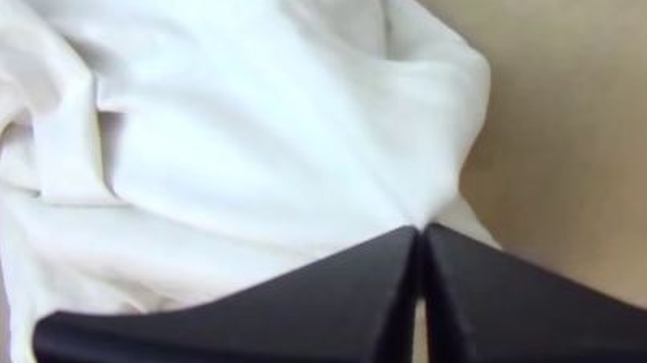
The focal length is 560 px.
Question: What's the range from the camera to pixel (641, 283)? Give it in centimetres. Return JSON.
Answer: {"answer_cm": 23.2}

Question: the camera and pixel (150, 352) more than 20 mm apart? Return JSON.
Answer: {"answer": true}

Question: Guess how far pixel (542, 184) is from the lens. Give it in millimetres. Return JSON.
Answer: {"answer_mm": 251}

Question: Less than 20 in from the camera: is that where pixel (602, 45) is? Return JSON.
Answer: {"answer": true}

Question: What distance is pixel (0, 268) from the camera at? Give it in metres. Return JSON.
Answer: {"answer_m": 0.403}

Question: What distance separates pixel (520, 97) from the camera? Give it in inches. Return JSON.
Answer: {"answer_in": 10.0}

